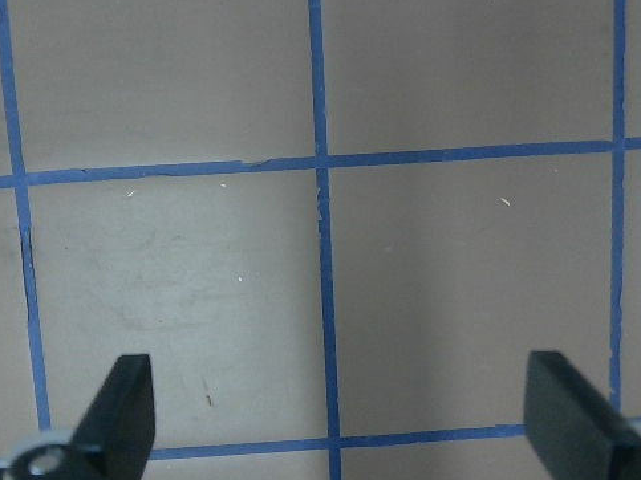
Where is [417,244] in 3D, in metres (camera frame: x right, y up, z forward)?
(0.078, -0.004, 0.506)

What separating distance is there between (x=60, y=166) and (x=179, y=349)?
0.174 meters

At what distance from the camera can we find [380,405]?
1.720 ft

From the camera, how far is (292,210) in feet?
1.622

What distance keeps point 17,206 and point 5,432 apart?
0.189 m

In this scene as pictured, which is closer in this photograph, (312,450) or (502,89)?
(502,89)

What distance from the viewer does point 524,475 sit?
54.3 centimetres

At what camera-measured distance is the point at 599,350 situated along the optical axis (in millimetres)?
530

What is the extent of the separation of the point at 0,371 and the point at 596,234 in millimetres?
497

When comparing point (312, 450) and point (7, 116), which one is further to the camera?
point (312, 450)

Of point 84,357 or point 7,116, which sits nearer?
point 7,116

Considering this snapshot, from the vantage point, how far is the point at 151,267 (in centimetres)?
49.4

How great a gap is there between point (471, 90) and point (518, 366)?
0.230 m

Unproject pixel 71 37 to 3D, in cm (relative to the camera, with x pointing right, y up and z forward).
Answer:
(-19.1, 15.5, 46.2)

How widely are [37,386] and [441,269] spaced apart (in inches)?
13.47

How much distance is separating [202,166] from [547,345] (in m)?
0.319

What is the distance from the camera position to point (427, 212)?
502 mm

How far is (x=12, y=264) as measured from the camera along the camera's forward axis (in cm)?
48.5

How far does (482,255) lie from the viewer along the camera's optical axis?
1.675 feet

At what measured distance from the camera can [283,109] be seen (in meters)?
0.482

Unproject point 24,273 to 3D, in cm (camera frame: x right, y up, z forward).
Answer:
(-23.6, -2.7, 48.7)
